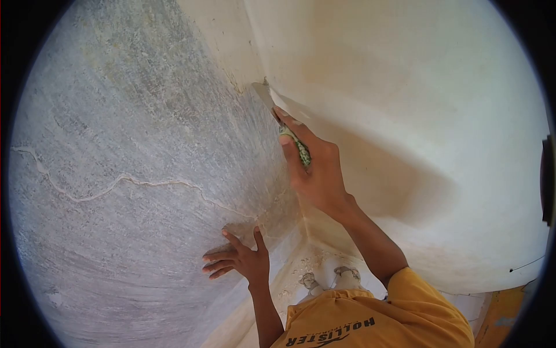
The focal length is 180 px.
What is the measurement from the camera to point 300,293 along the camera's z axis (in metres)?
1.311

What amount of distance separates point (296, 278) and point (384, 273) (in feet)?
4.113

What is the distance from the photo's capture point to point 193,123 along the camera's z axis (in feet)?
0.598

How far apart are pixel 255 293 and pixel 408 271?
13.70 inches

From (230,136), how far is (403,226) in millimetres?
496

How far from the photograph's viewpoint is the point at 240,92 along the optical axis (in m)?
0.223

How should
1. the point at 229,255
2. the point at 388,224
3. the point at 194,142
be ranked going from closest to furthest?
1. the point at 194,142
2. the point at 229,255
3. the point at 388,224

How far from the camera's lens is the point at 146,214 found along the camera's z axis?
0.531 feet

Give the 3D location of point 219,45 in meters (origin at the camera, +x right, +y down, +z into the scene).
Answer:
(-0.073, -0.157, 0.153)

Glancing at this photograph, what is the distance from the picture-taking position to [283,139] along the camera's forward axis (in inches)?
9.44

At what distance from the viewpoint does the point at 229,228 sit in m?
0.340

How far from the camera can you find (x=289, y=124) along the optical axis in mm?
233

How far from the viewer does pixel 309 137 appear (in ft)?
0.745

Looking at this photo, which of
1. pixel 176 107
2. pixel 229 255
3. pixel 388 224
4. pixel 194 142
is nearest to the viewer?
pixel 176 107

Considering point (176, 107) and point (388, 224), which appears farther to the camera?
point (388, 224)

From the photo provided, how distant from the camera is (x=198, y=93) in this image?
0.168 metres

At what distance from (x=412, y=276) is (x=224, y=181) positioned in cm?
37.7

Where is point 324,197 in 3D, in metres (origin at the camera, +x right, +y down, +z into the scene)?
(0.057, 0.022, 0.235)

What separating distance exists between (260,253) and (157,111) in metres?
0.358

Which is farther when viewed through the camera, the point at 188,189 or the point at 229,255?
the point at 229,255

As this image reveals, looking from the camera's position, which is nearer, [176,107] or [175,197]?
[176,107]

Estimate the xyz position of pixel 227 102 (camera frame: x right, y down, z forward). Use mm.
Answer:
(-72, -103, 212)

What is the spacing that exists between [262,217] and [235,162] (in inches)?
8.53
